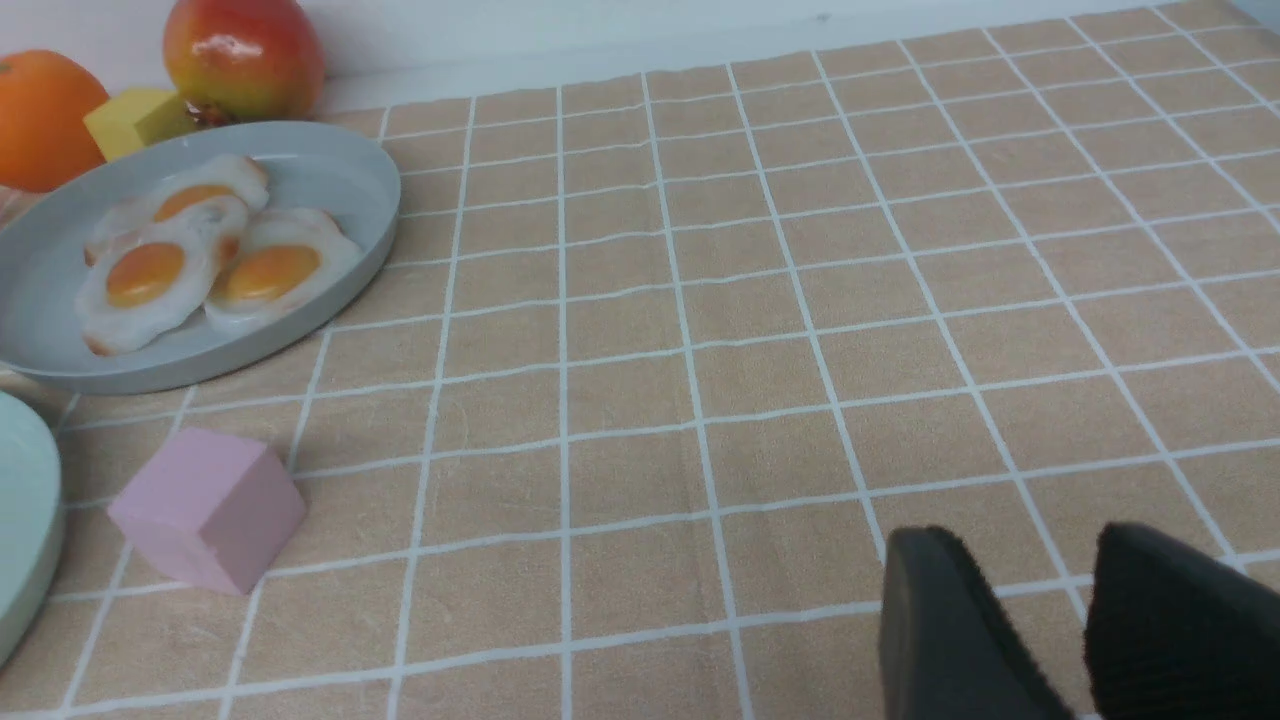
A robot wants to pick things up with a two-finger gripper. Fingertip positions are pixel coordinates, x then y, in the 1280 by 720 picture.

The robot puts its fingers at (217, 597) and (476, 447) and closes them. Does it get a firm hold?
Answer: No

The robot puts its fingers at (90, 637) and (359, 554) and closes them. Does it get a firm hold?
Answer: No

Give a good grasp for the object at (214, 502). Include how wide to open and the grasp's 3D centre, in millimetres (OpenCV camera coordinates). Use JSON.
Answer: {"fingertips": [[95, 571], [347, 487]], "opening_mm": 79, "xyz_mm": [-139, 49, 292]}

